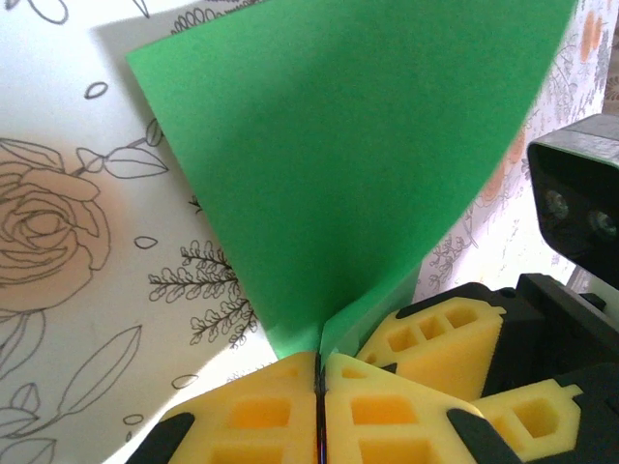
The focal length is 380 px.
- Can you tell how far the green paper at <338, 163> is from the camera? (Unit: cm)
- The camera is 10.7 cm from the green paper at <338, 163>.
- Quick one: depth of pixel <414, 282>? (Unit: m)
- Somewhere near 0.167 m.
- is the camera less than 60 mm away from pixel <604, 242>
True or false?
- false
